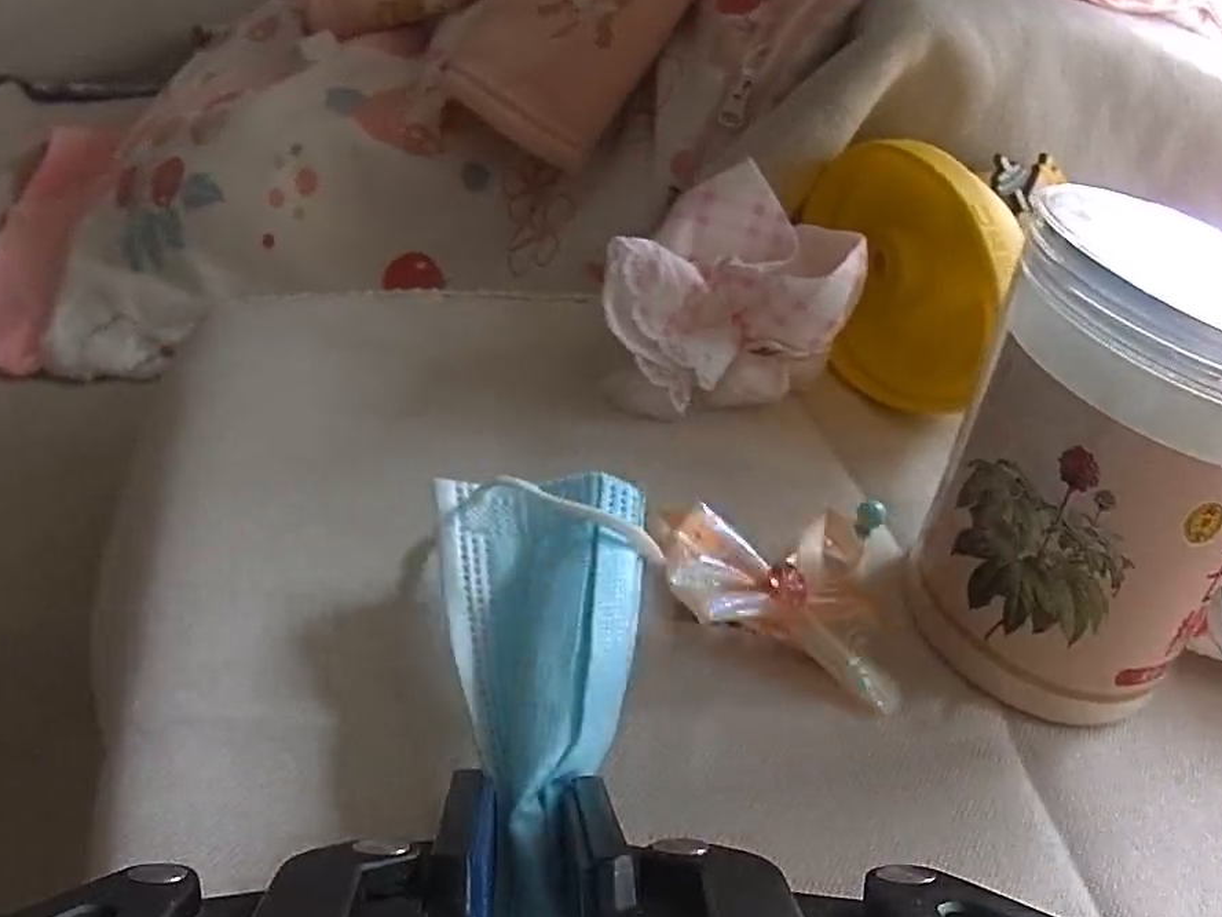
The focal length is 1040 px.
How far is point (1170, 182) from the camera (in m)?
0.326
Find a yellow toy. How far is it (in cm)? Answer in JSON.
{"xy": [910, 291], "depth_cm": 28.5}
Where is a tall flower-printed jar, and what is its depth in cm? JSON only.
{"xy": [1109, 456], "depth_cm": 17.2}
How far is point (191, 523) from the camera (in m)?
0.236
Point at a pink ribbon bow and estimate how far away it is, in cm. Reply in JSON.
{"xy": [772, 594], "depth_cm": 22.6}
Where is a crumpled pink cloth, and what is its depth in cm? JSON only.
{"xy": [724, 304], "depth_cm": 26.9}
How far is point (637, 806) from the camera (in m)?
0.186
